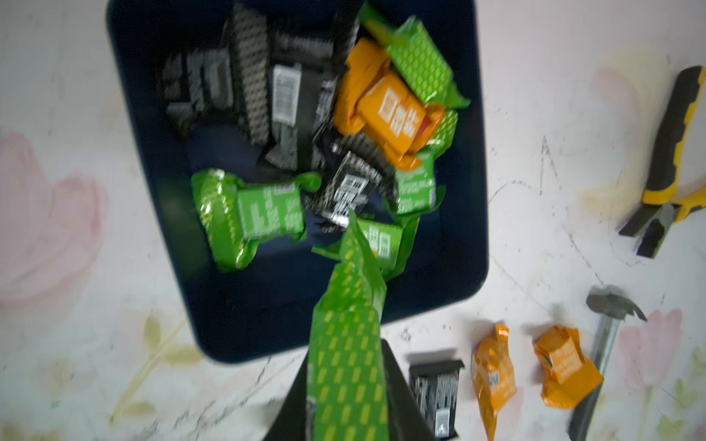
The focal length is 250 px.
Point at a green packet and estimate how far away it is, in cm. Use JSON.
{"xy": [346, 386], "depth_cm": 6.1}
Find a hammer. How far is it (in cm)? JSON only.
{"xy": [611, 305], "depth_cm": 25.3}
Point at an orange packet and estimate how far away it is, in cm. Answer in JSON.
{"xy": [572, 375], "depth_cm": 25.3}
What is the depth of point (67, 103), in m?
0.155
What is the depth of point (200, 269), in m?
0.155
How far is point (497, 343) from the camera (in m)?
0.231
